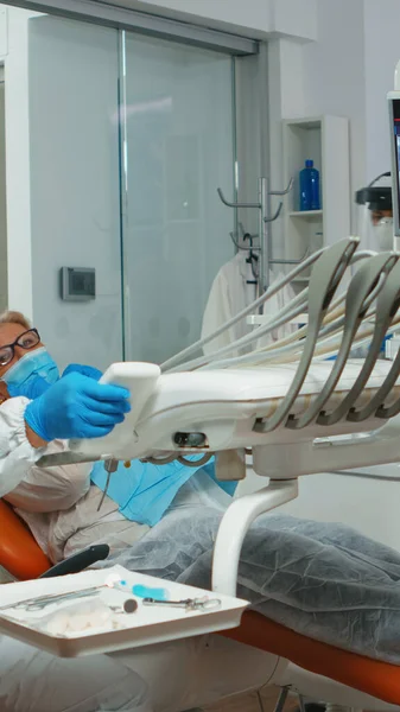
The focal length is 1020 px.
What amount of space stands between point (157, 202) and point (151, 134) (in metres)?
0.30

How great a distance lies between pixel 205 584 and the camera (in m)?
1.69

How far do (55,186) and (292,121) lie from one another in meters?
1.28

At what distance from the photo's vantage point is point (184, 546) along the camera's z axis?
5.84 ft

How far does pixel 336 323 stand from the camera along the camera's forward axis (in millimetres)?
1324

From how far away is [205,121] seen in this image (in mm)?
4836

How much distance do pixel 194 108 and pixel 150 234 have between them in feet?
2.19

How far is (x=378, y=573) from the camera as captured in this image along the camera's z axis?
5.36 ft

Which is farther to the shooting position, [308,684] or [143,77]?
[143,77]

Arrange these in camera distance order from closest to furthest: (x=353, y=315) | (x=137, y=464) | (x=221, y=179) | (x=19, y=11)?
(x=353, y=315)
(x=137, y=464)
(x=19, y=11)
(x=221, y=179)

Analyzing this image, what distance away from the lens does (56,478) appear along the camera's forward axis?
7.20 ft

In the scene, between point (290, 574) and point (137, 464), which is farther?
point (137, 464)

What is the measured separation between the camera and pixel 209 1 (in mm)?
4531

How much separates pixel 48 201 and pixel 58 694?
2.89m

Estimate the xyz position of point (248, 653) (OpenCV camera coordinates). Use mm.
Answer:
(84, 512, 1755)

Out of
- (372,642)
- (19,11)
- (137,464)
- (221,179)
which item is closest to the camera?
(372,642)

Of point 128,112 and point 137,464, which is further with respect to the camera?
point 128,112

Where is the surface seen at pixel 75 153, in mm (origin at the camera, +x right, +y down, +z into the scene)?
(-525, -852, 4293)

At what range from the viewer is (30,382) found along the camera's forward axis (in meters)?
2.36

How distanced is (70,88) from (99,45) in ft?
0.83

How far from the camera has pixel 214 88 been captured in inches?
192

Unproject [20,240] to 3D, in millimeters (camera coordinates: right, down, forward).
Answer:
(-722, -466, 4109)

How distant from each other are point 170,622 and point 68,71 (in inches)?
138
